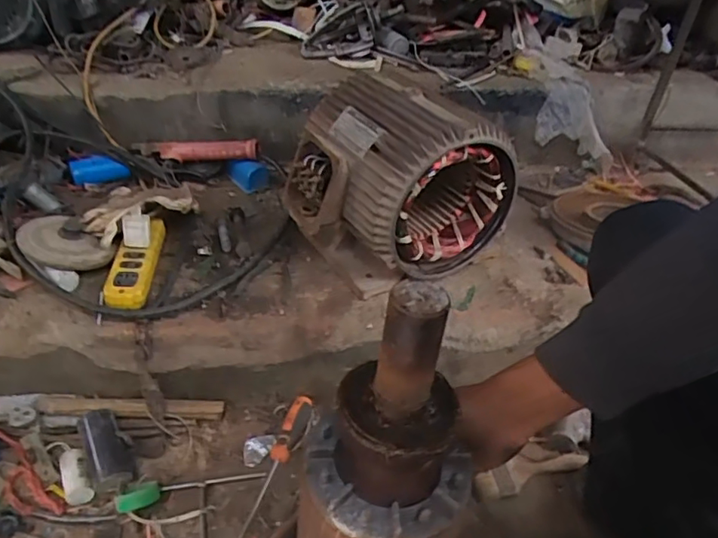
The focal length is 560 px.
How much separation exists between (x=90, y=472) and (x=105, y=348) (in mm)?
173

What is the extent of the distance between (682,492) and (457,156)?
46.8 centimetres

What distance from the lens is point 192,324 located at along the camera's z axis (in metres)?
0.83

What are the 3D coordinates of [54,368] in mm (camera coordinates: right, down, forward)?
(-451, 148, 802)

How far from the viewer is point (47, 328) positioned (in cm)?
78.3

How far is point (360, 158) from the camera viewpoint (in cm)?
81.4

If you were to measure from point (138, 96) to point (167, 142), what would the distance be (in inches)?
5.46

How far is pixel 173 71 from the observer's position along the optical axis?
125.5 centimetres

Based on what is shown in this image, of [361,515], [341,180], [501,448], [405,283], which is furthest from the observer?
[341,180]

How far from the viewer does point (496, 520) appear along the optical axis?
0.78 m

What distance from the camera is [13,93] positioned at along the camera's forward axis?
3.789 ft

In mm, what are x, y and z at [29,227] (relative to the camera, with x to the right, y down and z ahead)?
(-530, -66, 865)

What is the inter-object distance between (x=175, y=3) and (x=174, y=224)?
90.8 cm

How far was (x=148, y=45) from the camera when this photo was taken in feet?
4.41

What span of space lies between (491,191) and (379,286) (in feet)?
0.74

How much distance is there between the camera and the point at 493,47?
1.31 meters

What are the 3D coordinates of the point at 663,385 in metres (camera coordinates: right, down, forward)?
(0.234, 0.090, 0.448)

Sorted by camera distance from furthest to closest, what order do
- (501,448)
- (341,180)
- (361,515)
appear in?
(341,180)
(501,448)
(361,515)

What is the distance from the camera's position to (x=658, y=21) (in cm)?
136.8

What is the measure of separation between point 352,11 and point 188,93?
434 millimetres

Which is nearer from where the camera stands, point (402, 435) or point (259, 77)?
point (402, 435)

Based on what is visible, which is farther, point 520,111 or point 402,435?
point 520,111

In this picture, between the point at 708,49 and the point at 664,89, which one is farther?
the point at 708,49
